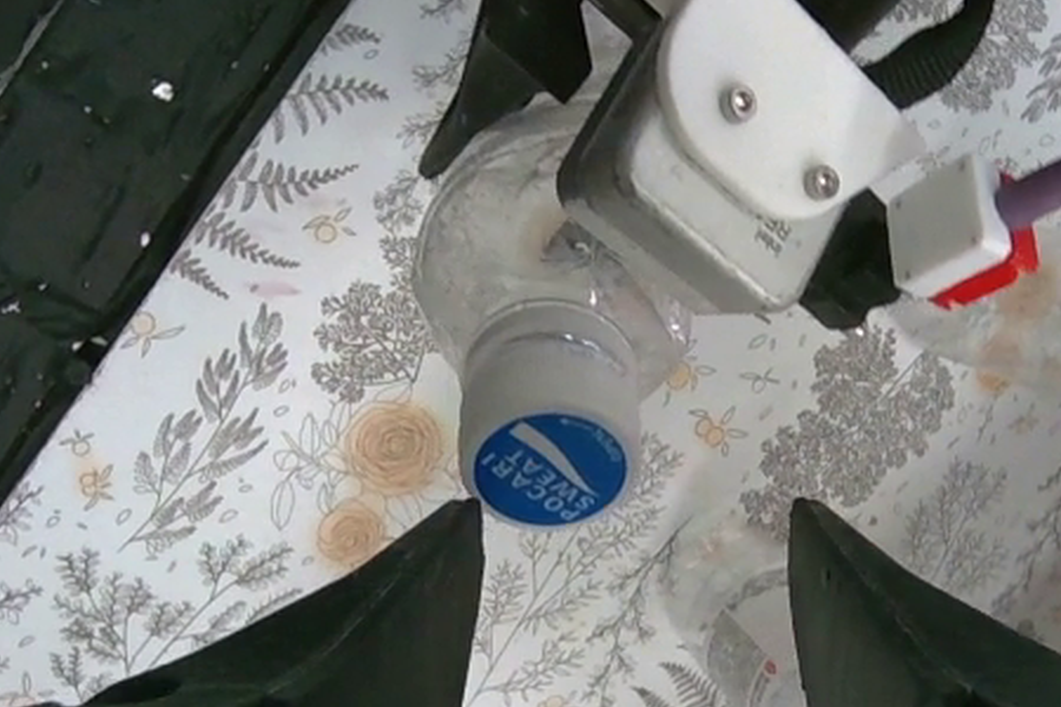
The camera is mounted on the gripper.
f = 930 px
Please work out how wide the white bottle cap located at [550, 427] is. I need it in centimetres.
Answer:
2.8 centimetres
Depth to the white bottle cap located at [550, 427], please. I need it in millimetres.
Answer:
144 millimetres
